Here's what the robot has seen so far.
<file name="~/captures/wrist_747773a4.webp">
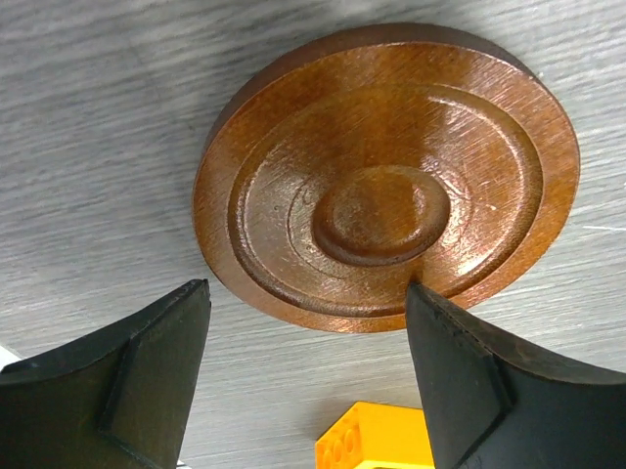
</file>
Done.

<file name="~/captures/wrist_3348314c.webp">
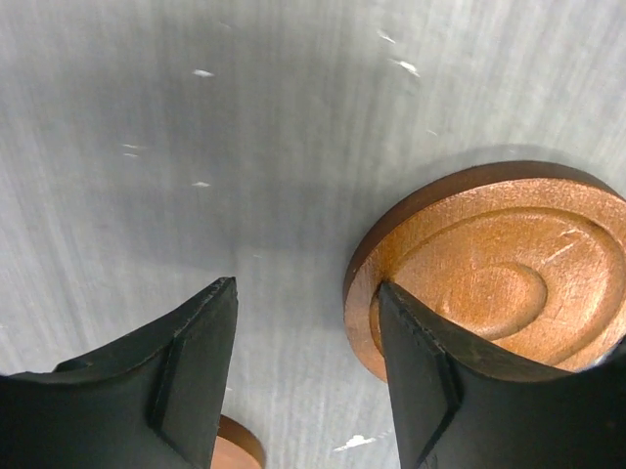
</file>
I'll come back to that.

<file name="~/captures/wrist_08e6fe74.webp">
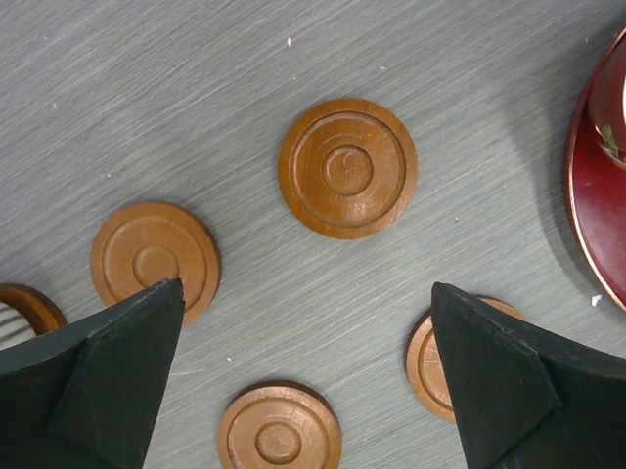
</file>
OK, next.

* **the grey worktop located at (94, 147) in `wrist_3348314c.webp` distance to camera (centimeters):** 12.7
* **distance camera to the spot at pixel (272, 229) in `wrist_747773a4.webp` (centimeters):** 12.4
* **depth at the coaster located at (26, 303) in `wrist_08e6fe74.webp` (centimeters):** 36.0
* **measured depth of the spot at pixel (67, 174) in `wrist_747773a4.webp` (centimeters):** 12.0
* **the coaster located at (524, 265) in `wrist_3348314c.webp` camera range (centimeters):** 14.0
